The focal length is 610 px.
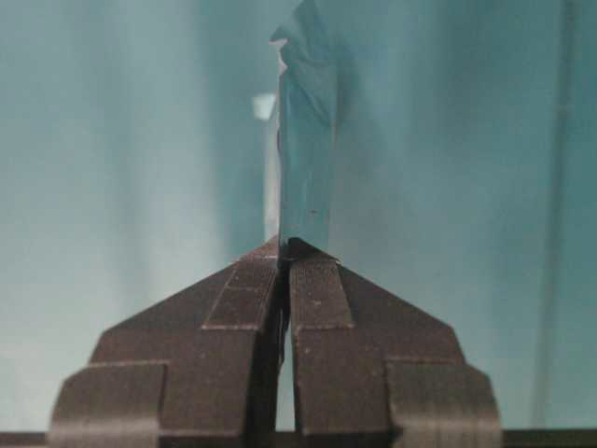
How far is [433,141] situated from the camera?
331mm

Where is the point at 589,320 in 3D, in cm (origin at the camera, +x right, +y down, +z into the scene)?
(18.1, 5.4, 37.2)

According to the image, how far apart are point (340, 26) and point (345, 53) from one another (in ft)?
0.04

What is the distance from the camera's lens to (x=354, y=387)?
7.8 cm

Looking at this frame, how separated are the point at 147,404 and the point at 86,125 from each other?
281 mm

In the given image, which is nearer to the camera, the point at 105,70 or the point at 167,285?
the point at 105,70

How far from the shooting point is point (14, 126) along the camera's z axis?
33.0 centimetres

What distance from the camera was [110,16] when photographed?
0.31 m

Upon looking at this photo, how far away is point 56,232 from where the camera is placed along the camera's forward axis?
35.3 cm

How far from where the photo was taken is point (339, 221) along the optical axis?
349 mm

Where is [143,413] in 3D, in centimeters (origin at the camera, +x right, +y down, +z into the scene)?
(-2.0, 2.3, 7.8)

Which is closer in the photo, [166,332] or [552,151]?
[166,332]

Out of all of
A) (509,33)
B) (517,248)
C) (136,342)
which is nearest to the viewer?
(136,342)

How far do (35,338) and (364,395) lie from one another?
0.35m

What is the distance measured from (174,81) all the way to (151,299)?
0.432 ft

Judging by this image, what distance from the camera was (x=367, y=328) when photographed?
0.09 meters

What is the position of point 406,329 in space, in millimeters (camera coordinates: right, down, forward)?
(17, 14, 90)

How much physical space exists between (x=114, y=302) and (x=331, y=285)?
284 millimetres

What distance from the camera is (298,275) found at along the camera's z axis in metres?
0.12

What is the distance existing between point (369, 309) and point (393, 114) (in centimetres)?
24.2

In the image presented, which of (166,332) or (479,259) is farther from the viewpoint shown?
(479,259)

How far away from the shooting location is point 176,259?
35.9 centimetres

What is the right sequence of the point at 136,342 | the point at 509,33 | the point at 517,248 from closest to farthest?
the point at 136,342
the point at 509,33
the point at 517,248
